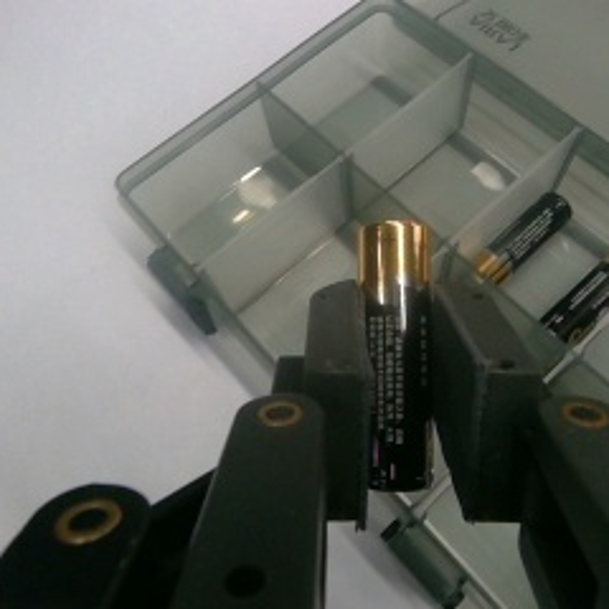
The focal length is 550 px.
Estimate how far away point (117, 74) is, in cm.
26.3
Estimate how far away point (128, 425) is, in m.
0.197
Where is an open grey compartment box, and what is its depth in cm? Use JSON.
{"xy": [227, 191], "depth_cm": 23.1}
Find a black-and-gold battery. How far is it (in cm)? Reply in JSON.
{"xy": [394, 343], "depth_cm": 10.3}
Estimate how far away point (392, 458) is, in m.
0.099
